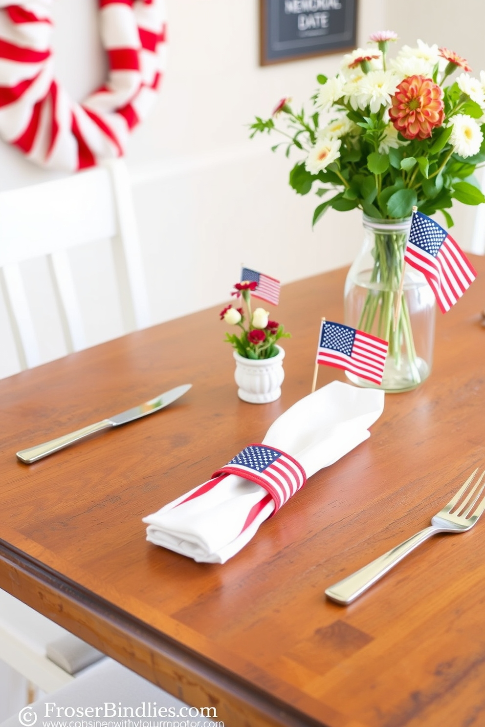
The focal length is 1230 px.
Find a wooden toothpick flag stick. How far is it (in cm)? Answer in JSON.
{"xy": [401, 284], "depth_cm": 121.4}
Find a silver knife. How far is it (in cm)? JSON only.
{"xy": [102, 424], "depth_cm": 120.1}
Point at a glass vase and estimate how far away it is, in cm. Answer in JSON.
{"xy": [383, 303], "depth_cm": 126.0}
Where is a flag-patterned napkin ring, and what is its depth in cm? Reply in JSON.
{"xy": [262, 472], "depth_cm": 105.8}
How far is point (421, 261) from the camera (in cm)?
119.1
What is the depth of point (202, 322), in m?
1.47
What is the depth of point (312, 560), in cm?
100.4
